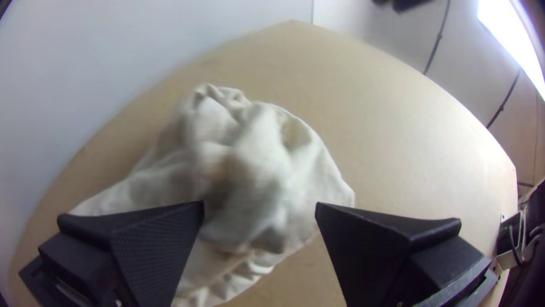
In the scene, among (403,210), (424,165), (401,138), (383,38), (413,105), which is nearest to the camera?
(403,210)

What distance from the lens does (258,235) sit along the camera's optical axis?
102 millimetres

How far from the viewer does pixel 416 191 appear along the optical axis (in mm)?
167

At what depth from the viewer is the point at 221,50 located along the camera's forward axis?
0.371 m

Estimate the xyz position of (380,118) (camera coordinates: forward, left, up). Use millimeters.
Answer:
(229, -168, 53)

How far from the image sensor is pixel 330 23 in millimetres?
782

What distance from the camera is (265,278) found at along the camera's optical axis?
5.65 inches

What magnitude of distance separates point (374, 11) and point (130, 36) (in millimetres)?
1681

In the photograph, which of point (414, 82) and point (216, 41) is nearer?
point (414, 82)

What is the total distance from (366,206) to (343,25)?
1.148 m

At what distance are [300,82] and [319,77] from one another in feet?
0.120

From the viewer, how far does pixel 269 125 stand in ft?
0.409

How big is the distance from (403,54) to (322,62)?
1.505 m

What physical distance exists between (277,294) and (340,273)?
88 mm

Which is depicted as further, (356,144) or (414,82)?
(414,82)

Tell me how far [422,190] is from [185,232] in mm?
241

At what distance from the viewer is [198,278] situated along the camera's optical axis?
11.0 cm

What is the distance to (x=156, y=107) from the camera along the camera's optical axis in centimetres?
28.8

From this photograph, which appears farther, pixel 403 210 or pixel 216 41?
pixel 216 41

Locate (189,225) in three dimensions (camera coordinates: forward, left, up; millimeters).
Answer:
(89, 34, -34)

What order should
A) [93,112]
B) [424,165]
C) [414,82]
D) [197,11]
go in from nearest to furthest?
1. [424,165]
2. [414,82]
3. [93,112]
4. [197,11]

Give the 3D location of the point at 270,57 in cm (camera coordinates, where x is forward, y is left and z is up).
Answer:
(33.1, -2.2, 18.5)

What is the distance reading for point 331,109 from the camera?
24.4cm
